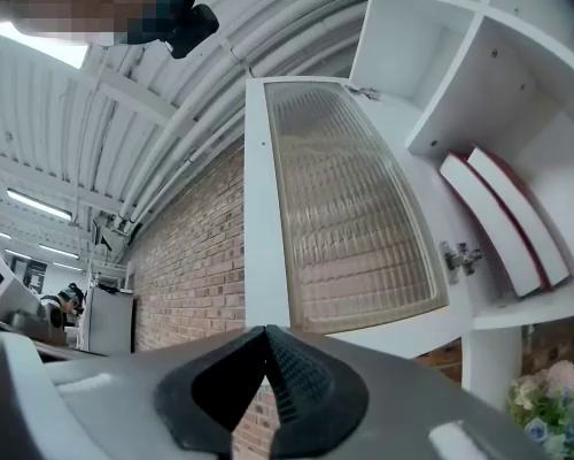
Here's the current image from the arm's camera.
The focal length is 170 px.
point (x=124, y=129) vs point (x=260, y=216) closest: Point (x=260, y=216).
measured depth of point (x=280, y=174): 245 mm.
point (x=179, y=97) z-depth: 1084 mm.
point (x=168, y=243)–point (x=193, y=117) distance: 1188 mm.
